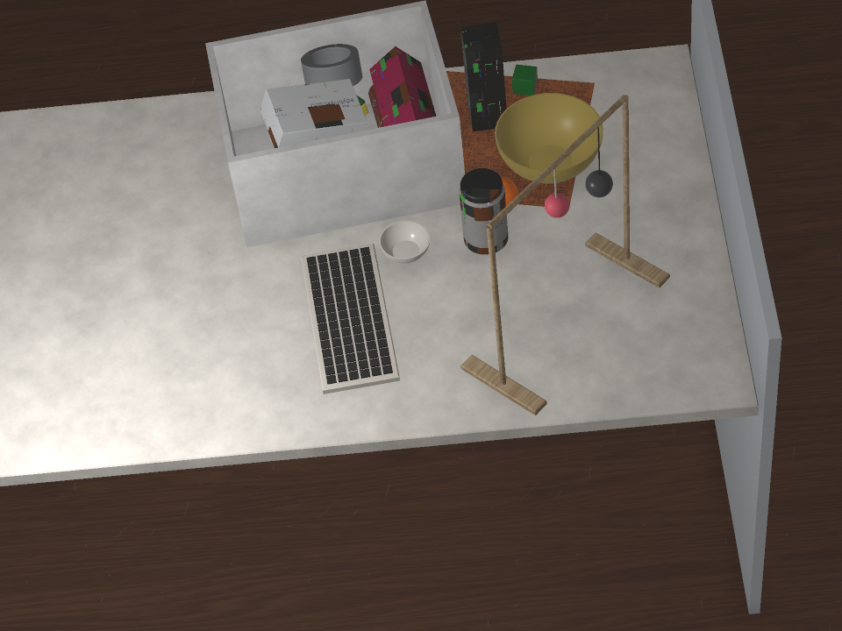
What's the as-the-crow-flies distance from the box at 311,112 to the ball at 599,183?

Just about 0.54 m.

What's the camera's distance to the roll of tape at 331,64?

Estimated at 3.73 m.

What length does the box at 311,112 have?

Roughly 0.17 m.

